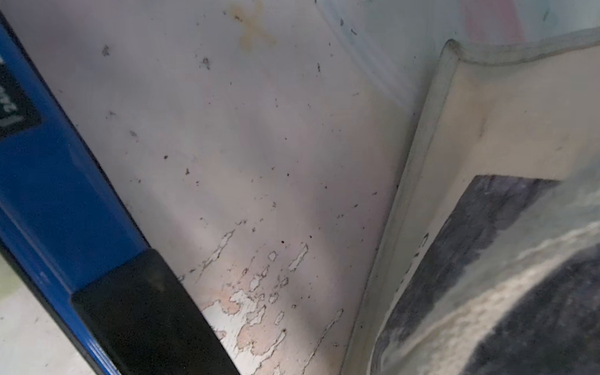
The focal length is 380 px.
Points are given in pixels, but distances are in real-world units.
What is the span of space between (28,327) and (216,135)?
0.10 meters

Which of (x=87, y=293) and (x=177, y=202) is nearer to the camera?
(x=87, y=293)

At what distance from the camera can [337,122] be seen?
229mm

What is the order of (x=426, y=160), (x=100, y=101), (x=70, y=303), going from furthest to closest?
1. (x=426, y=160)
2. (x=100, y=101)
3. (x=70, y=303)

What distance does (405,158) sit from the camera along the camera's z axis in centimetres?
26.1

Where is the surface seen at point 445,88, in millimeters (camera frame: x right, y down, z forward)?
(99, -60, 262)

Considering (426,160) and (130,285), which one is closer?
(130,285)

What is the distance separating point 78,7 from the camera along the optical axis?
164 mm

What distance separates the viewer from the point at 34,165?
0.374ft

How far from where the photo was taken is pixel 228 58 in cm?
19.5

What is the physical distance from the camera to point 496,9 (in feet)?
1.07

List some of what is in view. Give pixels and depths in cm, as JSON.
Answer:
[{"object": "blue stapler", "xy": [15, 158], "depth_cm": 11.3}]

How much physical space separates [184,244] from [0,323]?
66mm

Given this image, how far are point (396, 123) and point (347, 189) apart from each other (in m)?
0.06

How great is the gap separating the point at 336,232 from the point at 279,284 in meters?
0.05

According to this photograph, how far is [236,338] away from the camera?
0.621ft

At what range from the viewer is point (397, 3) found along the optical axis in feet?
0.84

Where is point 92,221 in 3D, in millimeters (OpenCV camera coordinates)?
(-57, 10, 117)
